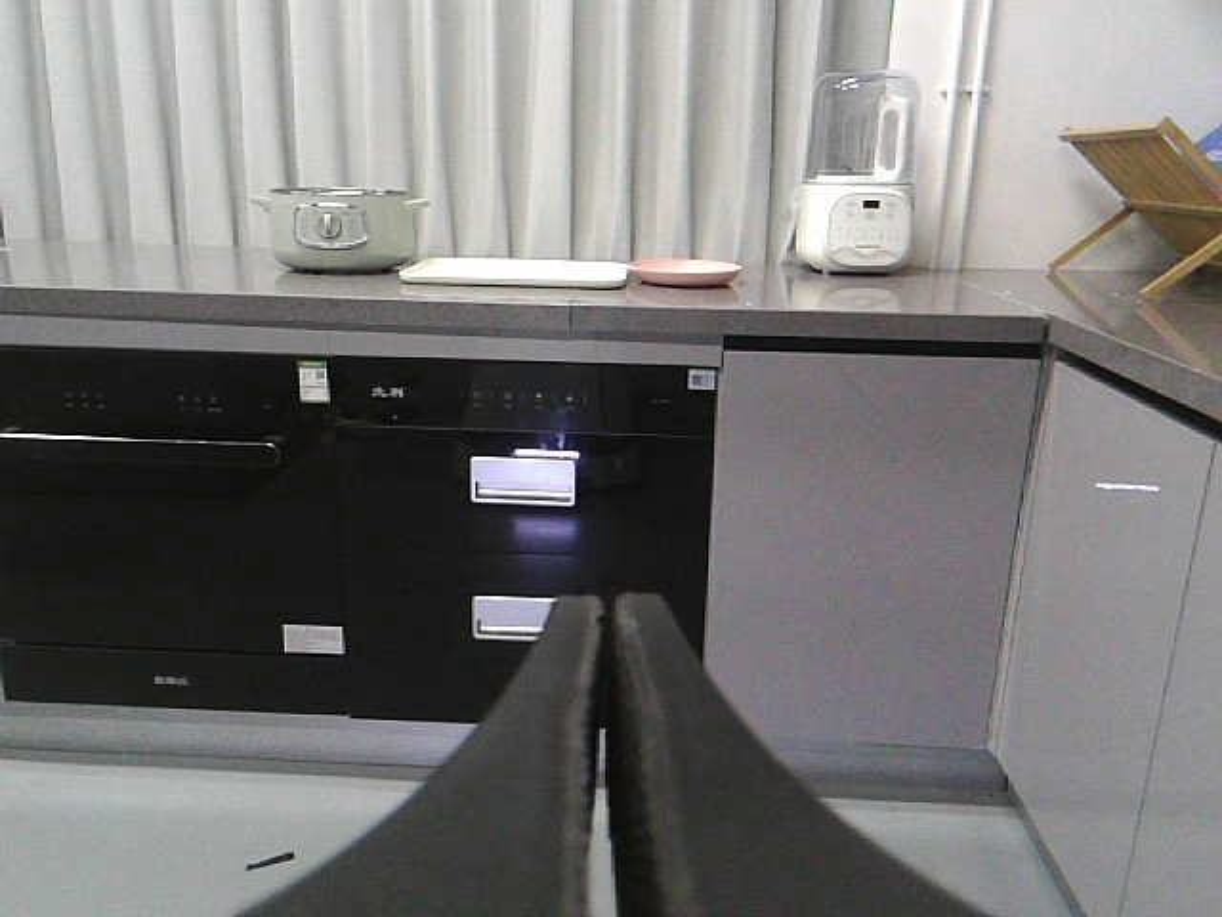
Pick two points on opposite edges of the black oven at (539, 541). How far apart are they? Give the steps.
Actual size ≈ 58.6 cm
Endpoints: (342, 537), (707, 546)
Apparent size = √((707 − 342)² + (546 − 537)²) = 365 px
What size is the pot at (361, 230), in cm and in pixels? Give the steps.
Actual size ≈ 24.0 cm
Endpoints: (270, 230), (413, 230)
Apparent size = 413 − 270 = 143 px
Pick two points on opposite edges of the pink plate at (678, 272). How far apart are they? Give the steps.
Actual size ≈ 18.1 cm
Endpoints: (632, 272), (739, 272)
Apparent size = 739 − 632 = 107 px
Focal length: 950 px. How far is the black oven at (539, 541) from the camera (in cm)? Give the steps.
Depth = focal length × actual size ÷ apparent size = 950 × 58.6 ÷ 365 = 152.5 cm
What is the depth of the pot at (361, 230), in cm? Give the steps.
Depth = focal length × actual size ÷ apparent size = 950 × 24.0 ÷ 143 = 159.4 cm
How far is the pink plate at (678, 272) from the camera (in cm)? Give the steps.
Depth = focal length × actual size ÷ apparent size = 950 × 18.1 ÷ 107 = 160.7 cm
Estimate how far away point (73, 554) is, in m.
1.55
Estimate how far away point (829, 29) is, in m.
1.87
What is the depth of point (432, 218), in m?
2.00
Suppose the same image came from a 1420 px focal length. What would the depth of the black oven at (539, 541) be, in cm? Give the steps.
Depth = focal length × actual size ÷ apparent size = 1420 × 58.6 ÷ 365 = 228.0 cm
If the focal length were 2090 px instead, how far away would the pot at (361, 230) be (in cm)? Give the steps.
Depth = focal length × actual size ÷ apparent size = 2090 × 24.0 ÷ 143 = 350.8 cm
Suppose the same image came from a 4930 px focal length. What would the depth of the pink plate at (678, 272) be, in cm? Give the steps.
Depth = focal length × actual size ÷ apparent size = 4930 × 18.1 ÷ 107 = 834.0 cm
